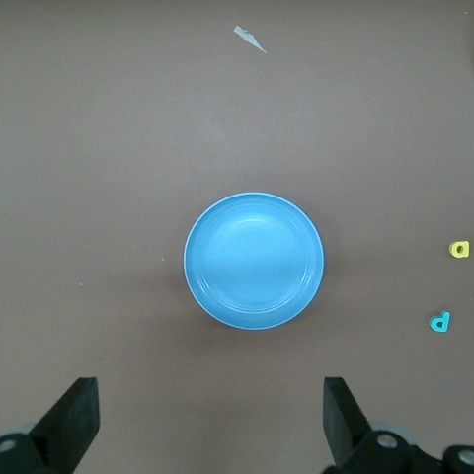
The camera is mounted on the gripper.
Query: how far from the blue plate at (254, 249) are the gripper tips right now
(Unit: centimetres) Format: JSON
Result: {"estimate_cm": 40}
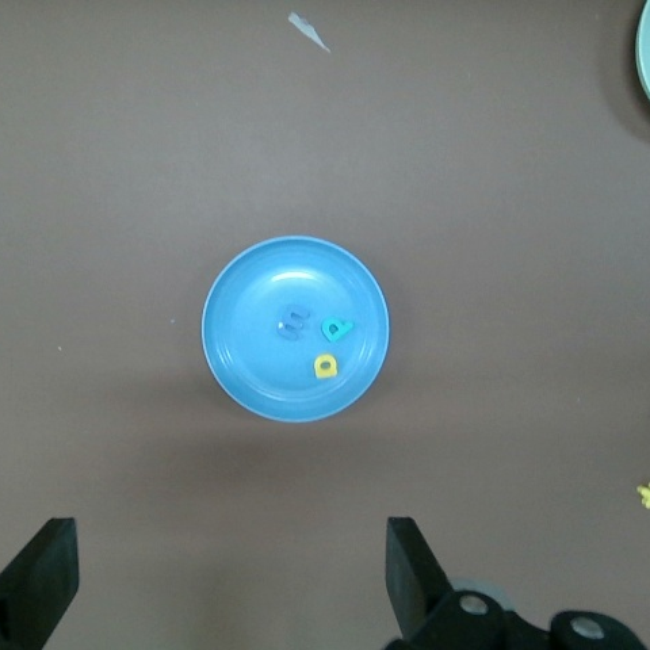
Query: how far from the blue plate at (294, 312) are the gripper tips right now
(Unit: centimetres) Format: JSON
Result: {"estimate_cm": 41}
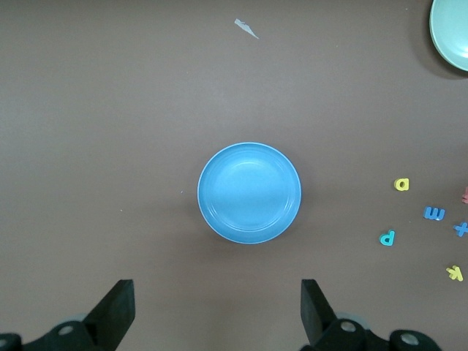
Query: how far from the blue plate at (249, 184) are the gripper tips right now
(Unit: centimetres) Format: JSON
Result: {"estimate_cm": 40}
